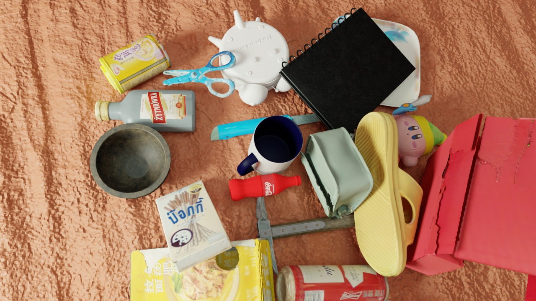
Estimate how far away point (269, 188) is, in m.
0.618
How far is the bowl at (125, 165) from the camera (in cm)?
62.4
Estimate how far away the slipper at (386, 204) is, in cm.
62.2
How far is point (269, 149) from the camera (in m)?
0.598
